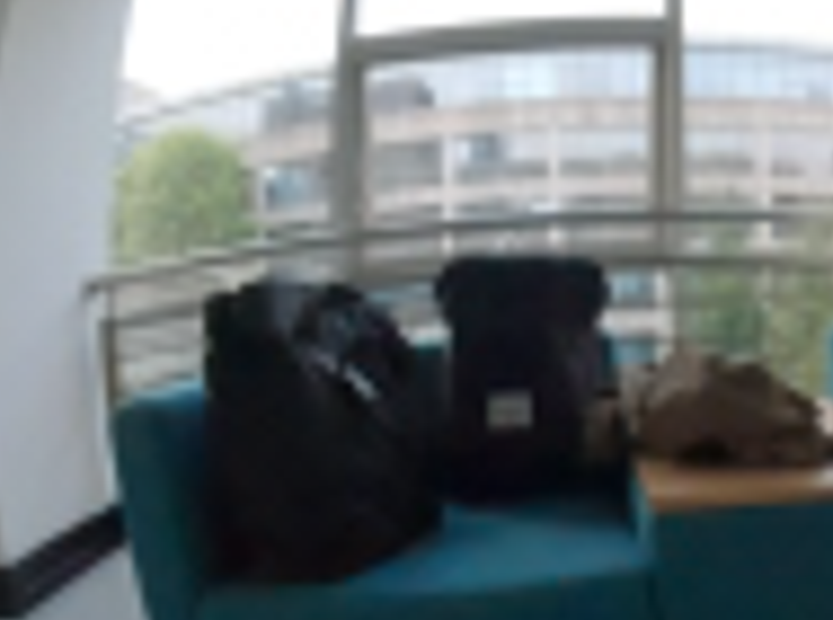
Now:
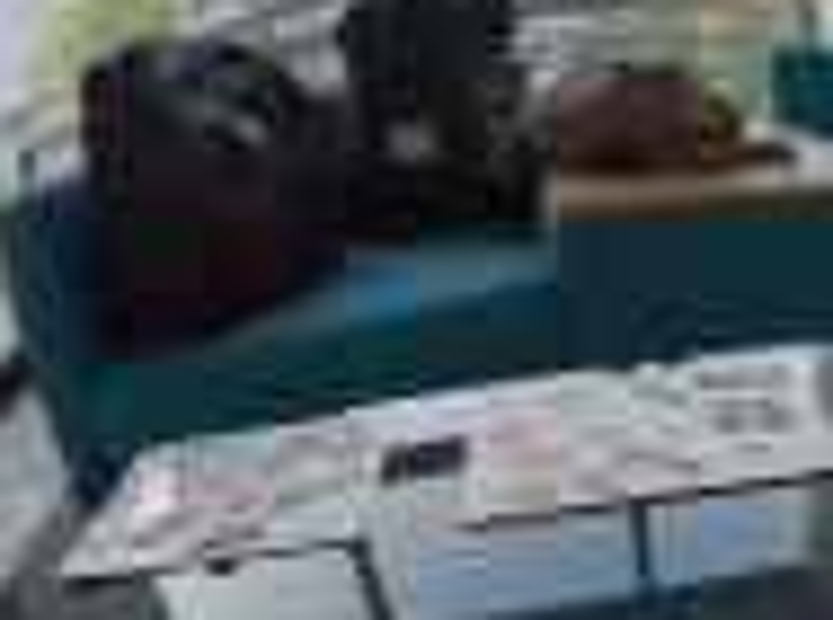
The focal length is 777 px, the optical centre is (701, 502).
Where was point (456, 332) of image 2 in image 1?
[558, 609]
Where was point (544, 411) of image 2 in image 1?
out of view
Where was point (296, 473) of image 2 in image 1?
out of view
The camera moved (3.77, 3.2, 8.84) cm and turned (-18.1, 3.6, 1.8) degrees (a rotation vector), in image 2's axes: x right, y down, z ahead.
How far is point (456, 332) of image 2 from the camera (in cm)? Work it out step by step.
Match in image 1: (558, 609)
Lens distortion: too large to triangulate
Depth by eye ≈ 78.5 cm
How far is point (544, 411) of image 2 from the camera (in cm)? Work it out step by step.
Match in image 1: out of view, so can't triangulate
Depth by eye ≈ 47.1 cm
